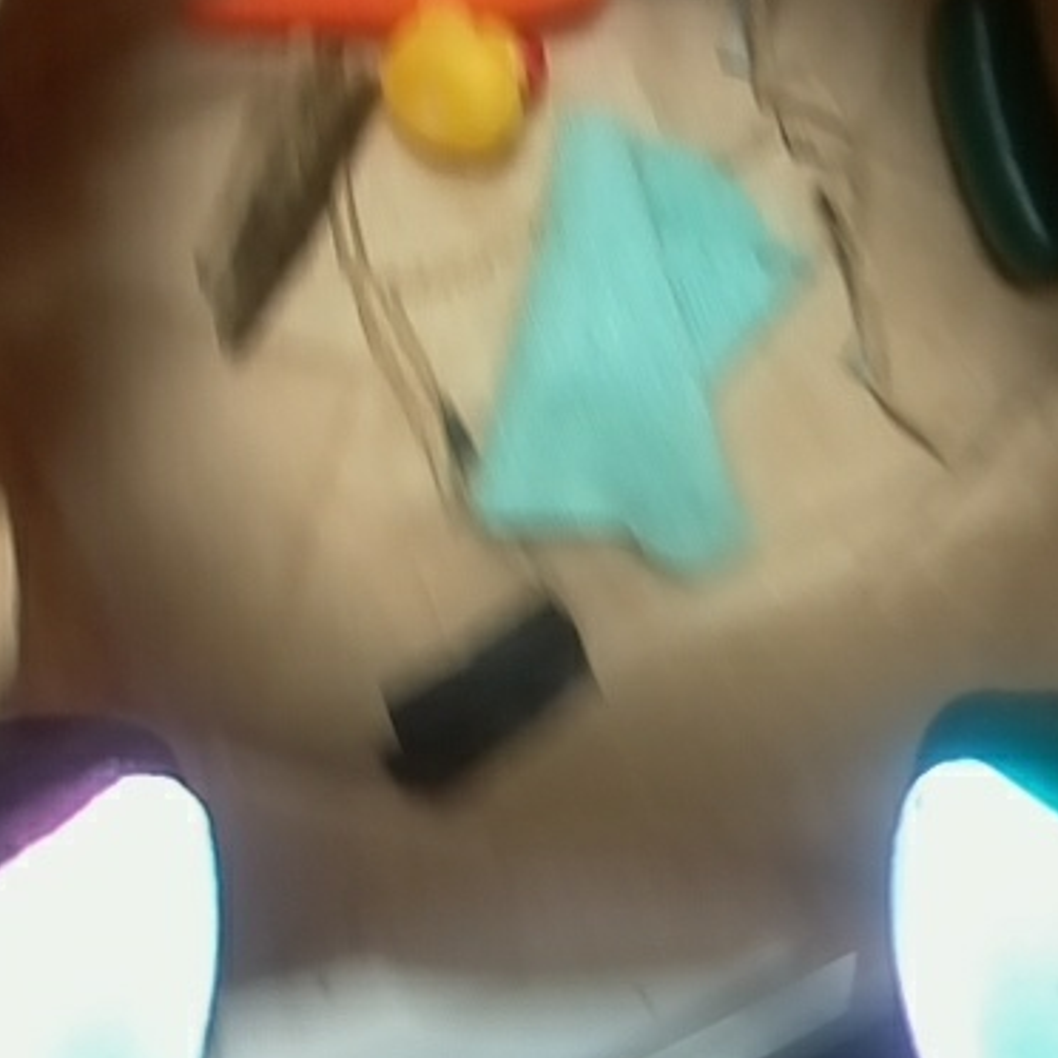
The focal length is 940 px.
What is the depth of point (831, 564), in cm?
22.0
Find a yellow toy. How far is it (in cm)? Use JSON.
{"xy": [456, 72], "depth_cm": 19.3}
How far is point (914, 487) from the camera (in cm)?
22.0
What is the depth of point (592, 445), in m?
0.201
